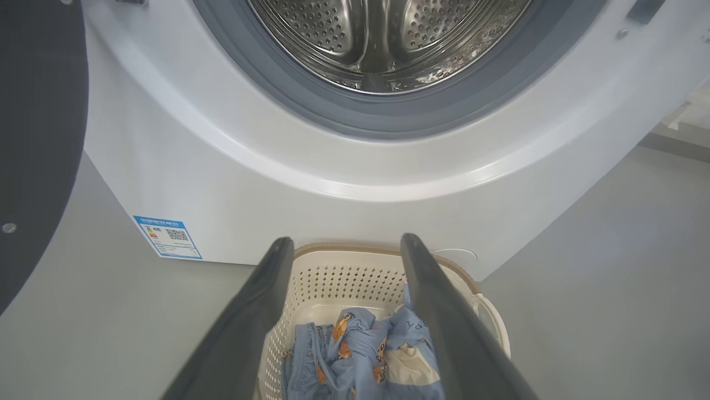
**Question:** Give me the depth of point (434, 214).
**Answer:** 14 inches.

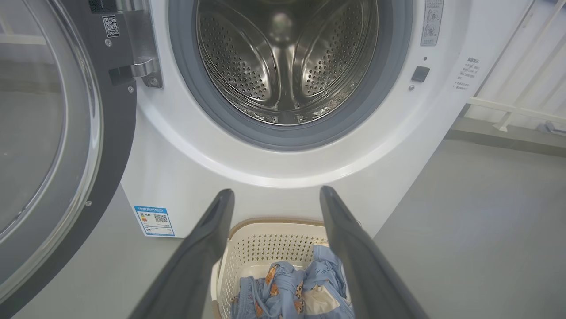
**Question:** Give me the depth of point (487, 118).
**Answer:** 49 inches.

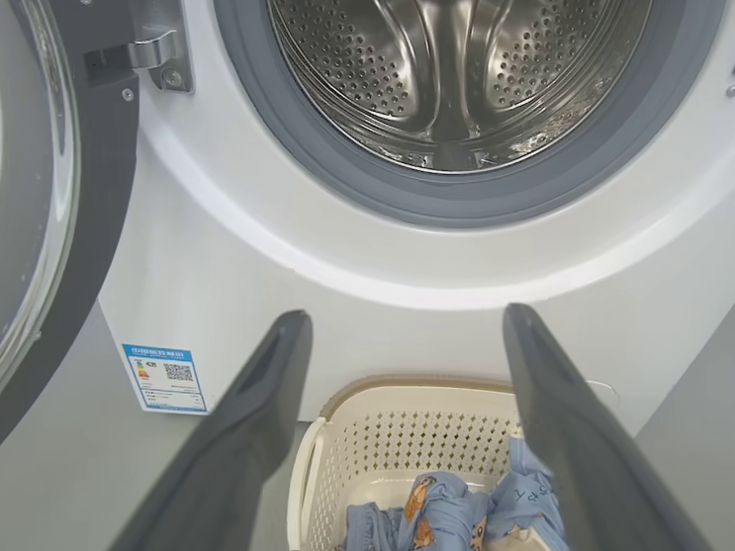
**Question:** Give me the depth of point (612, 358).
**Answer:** 19 inches.

